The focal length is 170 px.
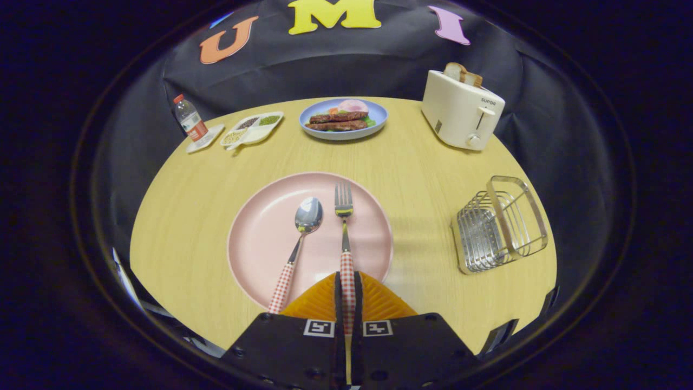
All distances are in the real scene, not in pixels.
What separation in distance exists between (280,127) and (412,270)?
1.454 feet

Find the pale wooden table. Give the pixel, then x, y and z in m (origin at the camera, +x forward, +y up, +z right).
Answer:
(422, 162), at (0.299, 0.075, 0.131)

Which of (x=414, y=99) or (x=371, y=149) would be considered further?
(x=414, y=99)

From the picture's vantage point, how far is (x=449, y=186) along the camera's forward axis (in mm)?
261

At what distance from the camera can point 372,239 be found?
0.20 meters

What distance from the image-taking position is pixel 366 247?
0.633 feet

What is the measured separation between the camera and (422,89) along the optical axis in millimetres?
528

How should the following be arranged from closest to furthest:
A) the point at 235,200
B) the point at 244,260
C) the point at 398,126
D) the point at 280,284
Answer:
the point at 280,284 < the point at 244,260 < the point at 235,200 < the point at 398,126

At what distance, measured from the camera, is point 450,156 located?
316mm

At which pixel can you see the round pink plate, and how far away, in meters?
(260, 238), 0.196 meters

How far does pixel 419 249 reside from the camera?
0.20 meters

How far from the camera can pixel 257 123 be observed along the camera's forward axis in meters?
0.37

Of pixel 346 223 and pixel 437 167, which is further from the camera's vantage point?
pixel 437 167

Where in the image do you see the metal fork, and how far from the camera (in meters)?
(344, 227), 0.193 meters

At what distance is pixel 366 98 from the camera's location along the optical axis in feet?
1.61

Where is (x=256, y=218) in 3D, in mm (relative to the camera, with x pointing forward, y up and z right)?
(210, -32, -128)

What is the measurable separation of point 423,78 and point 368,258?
2.417 ft

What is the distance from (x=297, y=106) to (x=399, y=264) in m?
0.55

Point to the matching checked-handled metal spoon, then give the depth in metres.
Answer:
[300, 238], 0.198 metres

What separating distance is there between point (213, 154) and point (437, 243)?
53.1 cm

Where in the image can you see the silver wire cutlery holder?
(501, 224)

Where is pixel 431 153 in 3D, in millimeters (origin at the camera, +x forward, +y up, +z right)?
(318, 104, 163)
